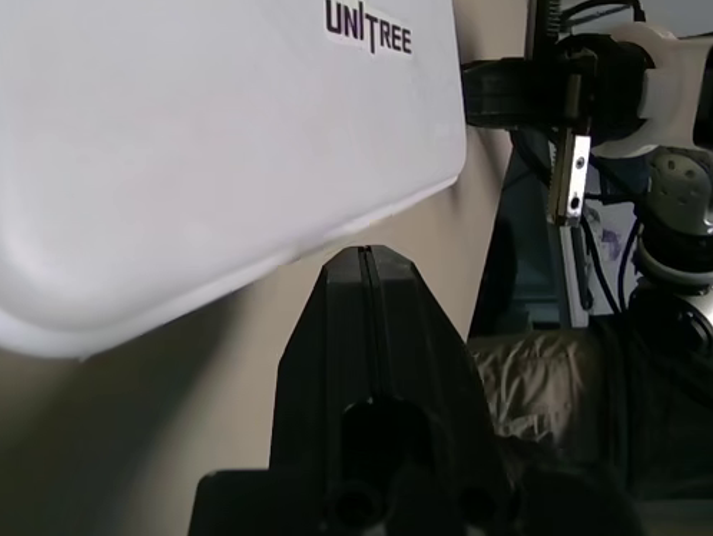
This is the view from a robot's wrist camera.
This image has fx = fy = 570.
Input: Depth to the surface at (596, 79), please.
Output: 0.28 m.
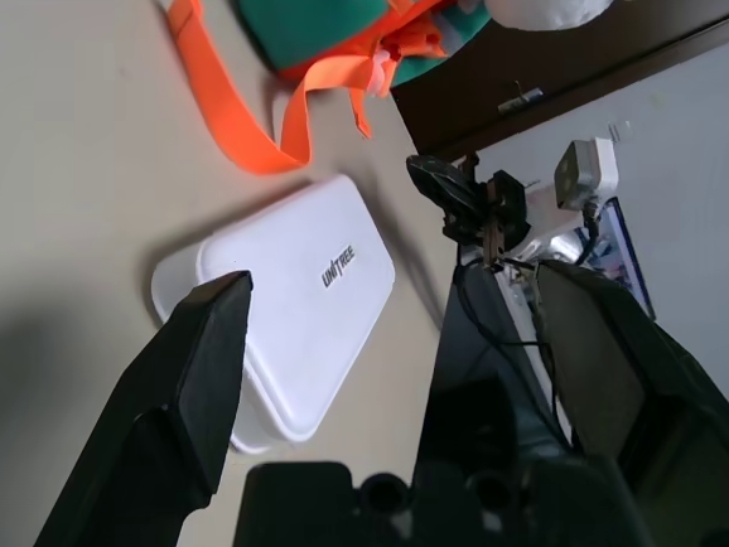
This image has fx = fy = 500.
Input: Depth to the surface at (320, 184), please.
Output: 0.31 m.
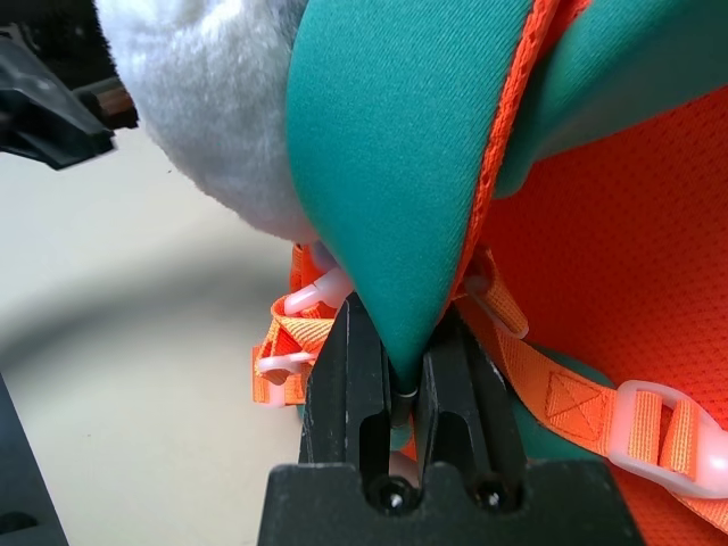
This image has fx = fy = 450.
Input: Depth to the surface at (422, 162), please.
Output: 0.07 m.
